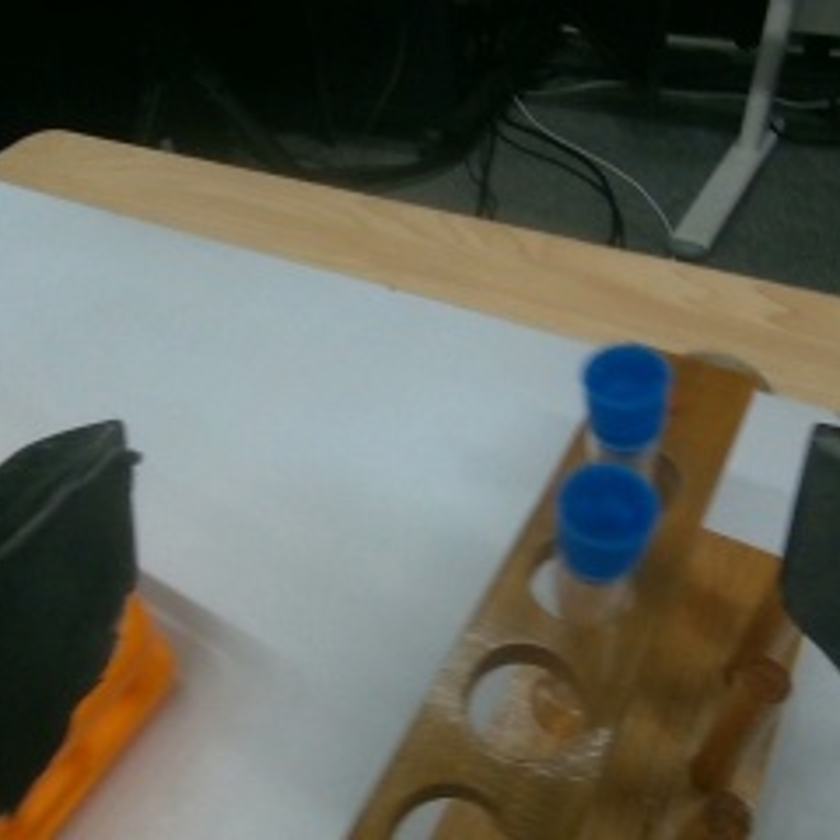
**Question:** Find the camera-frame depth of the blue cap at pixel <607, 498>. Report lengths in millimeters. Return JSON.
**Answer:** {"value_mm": 127}

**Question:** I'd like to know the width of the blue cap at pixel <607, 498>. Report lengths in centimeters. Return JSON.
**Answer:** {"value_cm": 1.5}

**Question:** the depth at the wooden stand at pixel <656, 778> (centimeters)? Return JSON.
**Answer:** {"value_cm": 19.6}

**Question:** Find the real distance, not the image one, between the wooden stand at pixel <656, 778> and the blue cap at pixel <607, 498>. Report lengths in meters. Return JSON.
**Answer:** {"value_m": 0.111}

